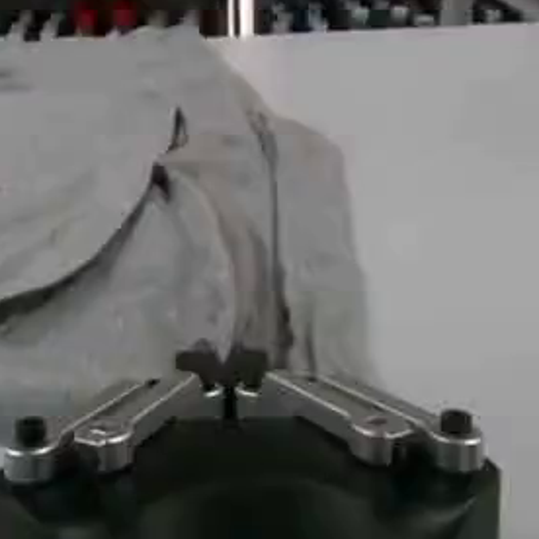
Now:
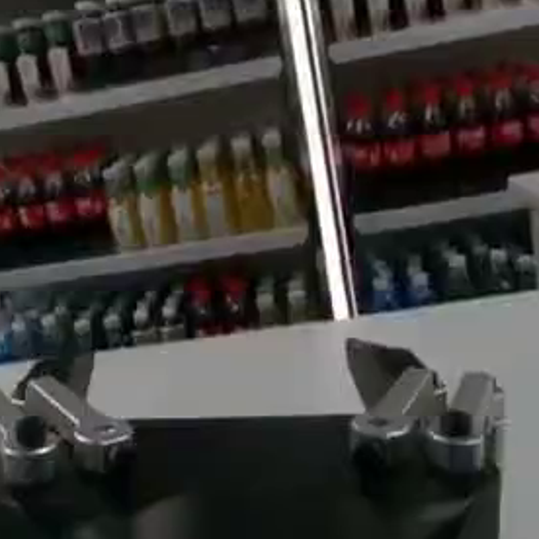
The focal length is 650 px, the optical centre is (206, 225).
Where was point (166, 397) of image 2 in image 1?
[88, 96]
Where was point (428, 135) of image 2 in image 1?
out of view
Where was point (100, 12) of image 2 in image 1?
out of view
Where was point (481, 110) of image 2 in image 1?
out of view
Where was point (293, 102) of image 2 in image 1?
out of view
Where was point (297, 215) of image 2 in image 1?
out of view
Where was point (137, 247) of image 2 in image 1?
out of view
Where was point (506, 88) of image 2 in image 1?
out of view
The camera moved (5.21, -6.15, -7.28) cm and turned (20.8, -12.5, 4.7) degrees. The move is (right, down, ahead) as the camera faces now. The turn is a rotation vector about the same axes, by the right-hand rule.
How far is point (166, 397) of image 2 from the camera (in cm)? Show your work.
Same point in image 1: (88, 96)
Lens distortion: small
Without the rotation = (88, 96) rotated by (-20.8, 12.5, -4.7) degrees = (232, 340)
Shift in x = 232 − 166 = 66 px
Pixels from centre = 232 − 206 = 26 px
Depth = (focal length × move right − pixels from centre × move ahead) / shift = (650 × 5.21 − 26 × (-7.28)) / 66 = (3386.5 − (-189.28)) / 66 = 3575.78 / 66 = 54.2 cm
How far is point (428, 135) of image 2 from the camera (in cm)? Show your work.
Same point in image 1: out of view, so can't triangulate
Estimated depth ≈ 131.9 cm
